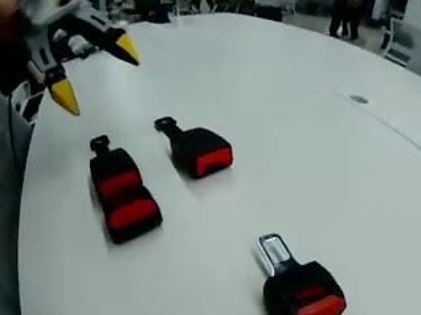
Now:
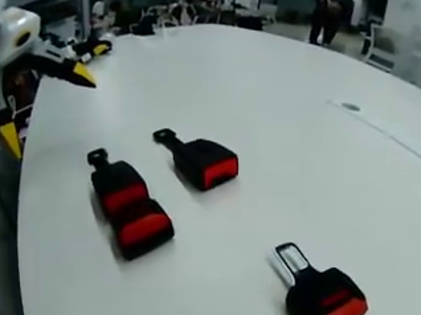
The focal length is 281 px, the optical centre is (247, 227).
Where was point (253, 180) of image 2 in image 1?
[248, 170]
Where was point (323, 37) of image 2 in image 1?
[343, 30]
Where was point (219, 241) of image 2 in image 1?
[205, 230]
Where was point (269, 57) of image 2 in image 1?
[281, 48]
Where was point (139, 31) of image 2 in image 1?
[155, 18]
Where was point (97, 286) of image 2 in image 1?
[87, 268]
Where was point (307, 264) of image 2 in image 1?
[289, 256]
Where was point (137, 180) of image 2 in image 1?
[131, 167]
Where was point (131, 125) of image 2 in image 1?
[136, 112]
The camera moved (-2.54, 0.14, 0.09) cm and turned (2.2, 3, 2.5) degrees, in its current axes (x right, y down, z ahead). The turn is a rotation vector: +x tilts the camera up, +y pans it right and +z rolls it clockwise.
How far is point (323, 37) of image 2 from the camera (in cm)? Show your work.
In image 1: (343, 30)
Lens distortion: too large to triangulate
Estimated depth ≈ 385.0 cm
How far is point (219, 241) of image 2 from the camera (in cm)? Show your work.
In image 1: (205, 230)
Lens distortion: small
Without the rotation = (205, 230) rotated by (-2.2, -3, -2.5) degrees = (190, 243)
Shift in x = 190 - 219 = -29 px
Pixels from centre = 190 - 247 = -57 px
Depth = (focal length · move right - pixels from centre · move ahead) / shift = (281 · (-2.54) - (-57) · 0.09) / (-29) = (-713.74 - (-5.13)) / (-29) = -708.61 / (-29) = 24.4 cm
